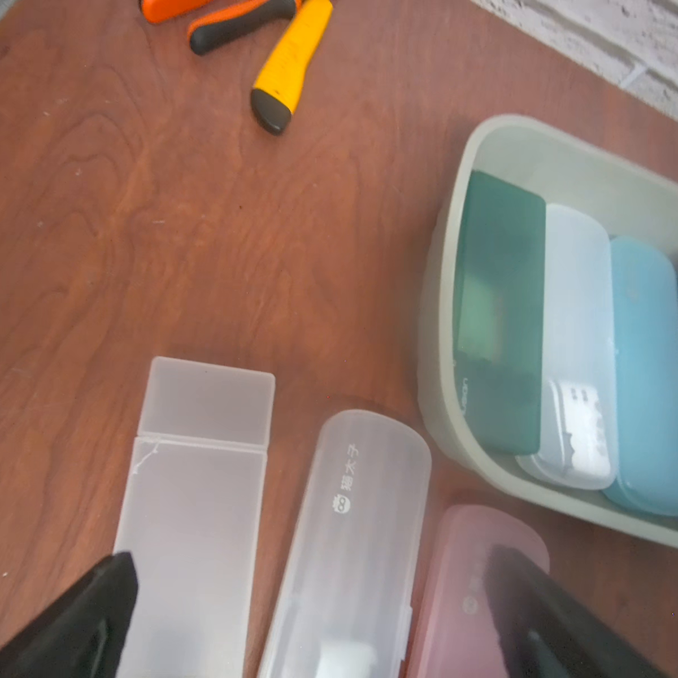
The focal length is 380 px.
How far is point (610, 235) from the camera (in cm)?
34.5
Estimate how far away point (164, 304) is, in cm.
24.8
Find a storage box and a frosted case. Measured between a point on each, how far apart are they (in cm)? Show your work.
Storage box: at (440, 305), depth ≈ 22.5 cm
Frosted case: at (356, 516), depth ≈ 22.7 cm
Difference in the image plane ≈ 12.7 cm
Depth difference = 22.7 − 22.5 = 0.2 cm
Straight-line distance = √(difference in the image plane² + depth difference²) = √(12.7² + 0.2²) = 12.7 cm
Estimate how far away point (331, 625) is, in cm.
21.3
